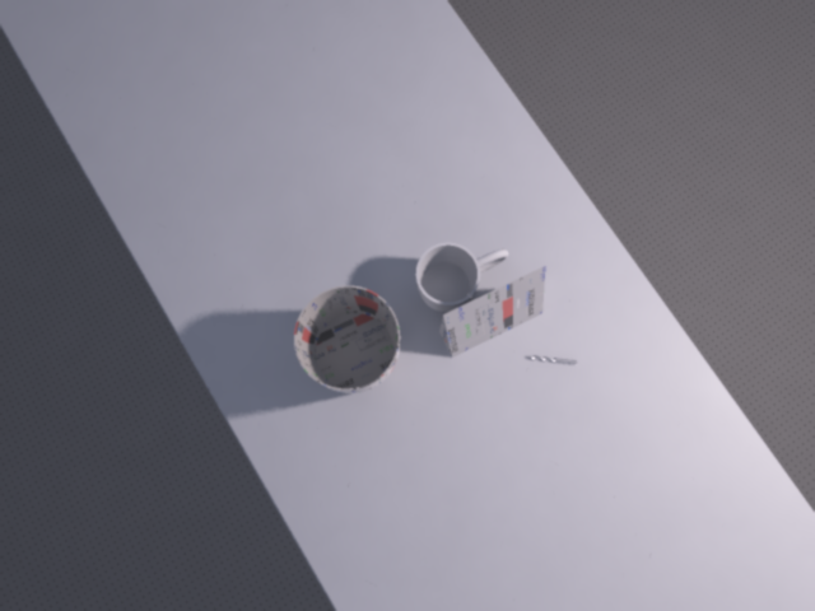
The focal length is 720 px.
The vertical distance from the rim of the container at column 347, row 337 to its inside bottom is 10.6 cm.
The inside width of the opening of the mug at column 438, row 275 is 6.5 cm.
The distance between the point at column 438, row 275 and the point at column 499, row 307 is 10.2 cm.
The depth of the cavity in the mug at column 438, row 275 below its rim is 6.0 cm.
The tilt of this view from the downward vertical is 12°.
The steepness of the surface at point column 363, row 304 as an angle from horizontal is 85°.
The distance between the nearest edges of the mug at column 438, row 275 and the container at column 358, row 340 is 4.4 cm.
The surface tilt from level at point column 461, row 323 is 72°.
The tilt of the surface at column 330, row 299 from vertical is 2°.
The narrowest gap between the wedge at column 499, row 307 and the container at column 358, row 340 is 4.8 cm.
